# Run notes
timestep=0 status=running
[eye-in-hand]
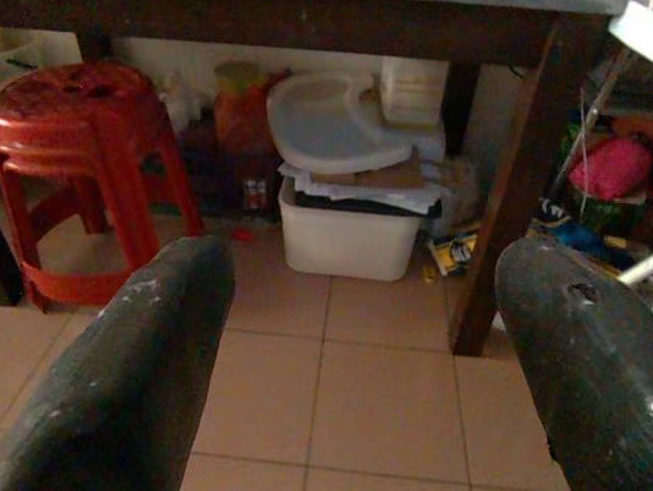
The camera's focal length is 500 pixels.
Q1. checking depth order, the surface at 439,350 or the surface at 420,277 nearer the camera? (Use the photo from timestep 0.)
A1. surface at 439,350

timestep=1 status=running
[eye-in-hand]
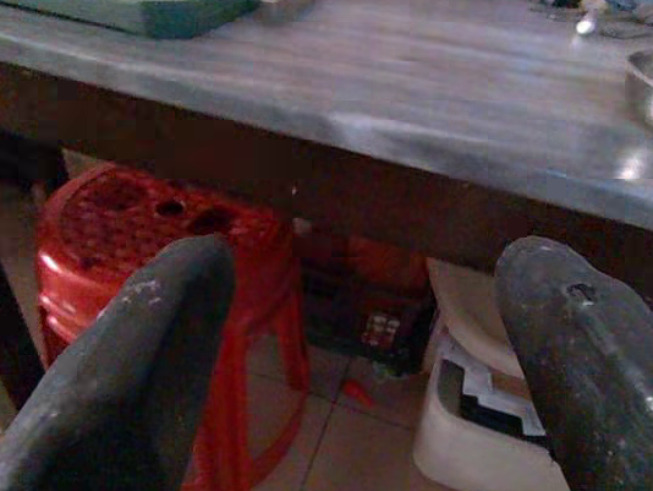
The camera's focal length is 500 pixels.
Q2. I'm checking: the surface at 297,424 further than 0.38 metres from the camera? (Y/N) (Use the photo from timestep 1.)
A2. Y

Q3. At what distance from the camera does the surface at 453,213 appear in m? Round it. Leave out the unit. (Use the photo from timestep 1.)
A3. 0.24

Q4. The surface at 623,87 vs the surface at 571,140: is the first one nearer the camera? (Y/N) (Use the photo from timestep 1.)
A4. N

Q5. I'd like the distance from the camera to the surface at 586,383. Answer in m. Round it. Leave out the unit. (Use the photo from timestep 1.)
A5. 0.07

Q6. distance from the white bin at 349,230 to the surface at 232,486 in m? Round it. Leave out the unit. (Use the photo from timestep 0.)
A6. 0.52

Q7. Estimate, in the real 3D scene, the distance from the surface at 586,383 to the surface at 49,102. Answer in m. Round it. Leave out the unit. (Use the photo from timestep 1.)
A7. 0.32

